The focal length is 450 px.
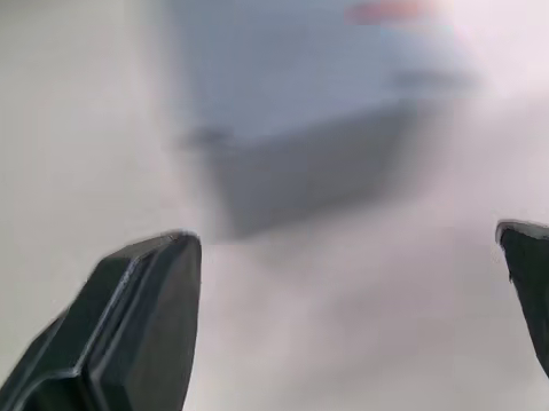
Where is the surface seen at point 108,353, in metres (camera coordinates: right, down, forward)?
(-0.022, 0.020, 0.060)

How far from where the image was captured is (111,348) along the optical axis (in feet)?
0.201

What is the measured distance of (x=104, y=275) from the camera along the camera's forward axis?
0.071 metres

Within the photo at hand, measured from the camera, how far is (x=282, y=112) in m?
0.118

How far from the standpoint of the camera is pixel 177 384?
0.077 meters

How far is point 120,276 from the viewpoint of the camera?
7.0cm

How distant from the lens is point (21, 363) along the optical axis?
6.1 centimetres

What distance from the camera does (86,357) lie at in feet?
0.193

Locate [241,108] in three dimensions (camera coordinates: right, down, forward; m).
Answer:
(-0.009, -0.026, 0.120)

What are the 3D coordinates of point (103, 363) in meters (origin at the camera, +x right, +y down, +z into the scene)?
(-0.022, 0.021, 0.059)

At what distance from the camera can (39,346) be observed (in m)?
0.062

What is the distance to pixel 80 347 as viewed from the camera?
6.0 centimetres
